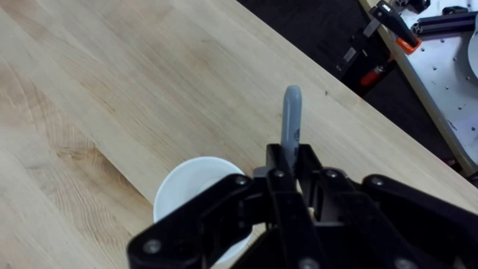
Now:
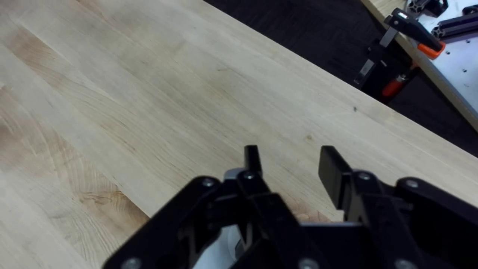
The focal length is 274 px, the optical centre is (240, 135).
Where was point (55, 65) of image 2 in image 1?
[36, 16]
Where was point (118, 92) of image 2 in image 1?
[101, 52]
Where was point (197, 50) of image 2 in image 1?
[183, 19]
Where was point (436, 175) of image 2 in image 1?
[388, 160]
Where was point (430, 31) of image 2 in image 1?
[410, 27]
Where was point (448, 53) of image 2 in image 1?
[422, 50]
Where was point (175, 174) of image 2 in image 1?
[152, 137]
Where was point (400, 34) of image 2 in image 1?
[382, 26]
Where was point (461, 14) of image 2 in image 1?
[440, 13]
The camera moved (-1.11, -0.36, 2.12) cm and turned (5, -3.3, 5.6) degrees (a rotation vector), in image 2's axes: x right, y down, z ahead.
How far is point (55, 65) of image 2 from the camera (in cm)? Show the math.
Match in image 1: (36, 16)
Lens distortion: small
With the camera's turn undone = (36, 16) rotated by (-5, 3.3, -5.6) degrees = (56, 66)
Shift in x = 56 - 55 = 1 px, too small to triangulate
Depth ≈ 41.3 cm
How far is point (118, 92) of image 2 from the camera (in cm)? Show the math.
Match in image 1: (101, 52)
Lens distortion: small
With the camera's turn undone = (101, 52) rotated by (-5, 3.3, -5.6) degrees = (117, 92)
Shift in x = 117 - 118 = -1 px, too small to triangulate
Depth ≈ 38.5 cm
